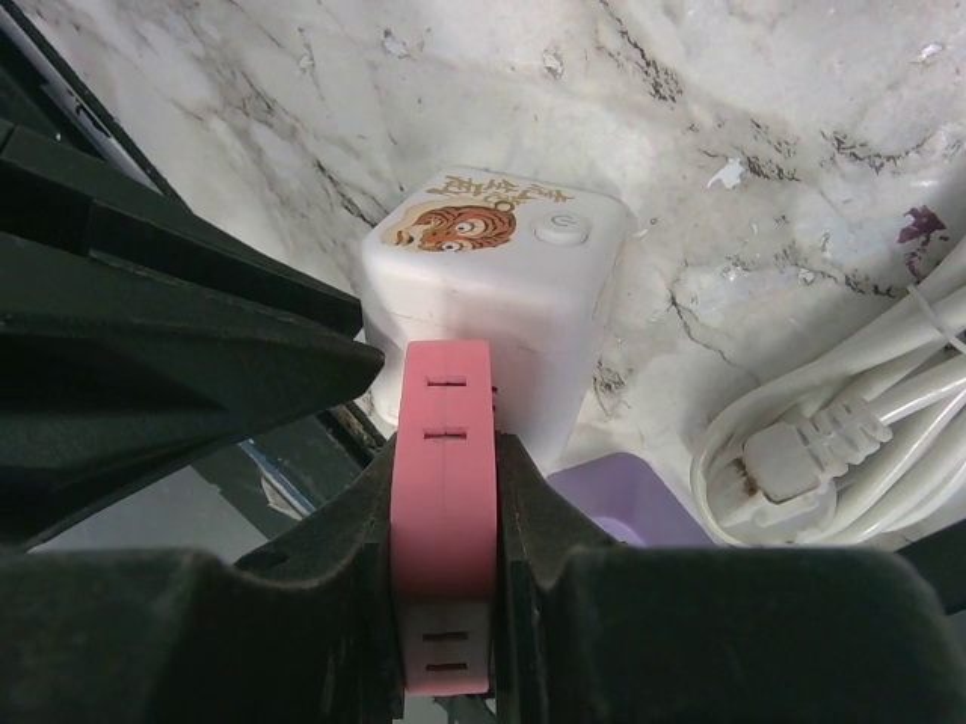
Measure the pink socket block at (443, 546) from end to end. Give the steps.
Actual size ≈ 6.7 cm
Edge pixels: (443, 341), (443, 694)
Size in pixels = 694 - 341 = 353 px
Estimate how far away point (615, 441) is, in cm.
22.0
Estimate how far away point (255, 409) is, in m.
0.13
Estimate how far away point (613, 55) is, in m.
0.14
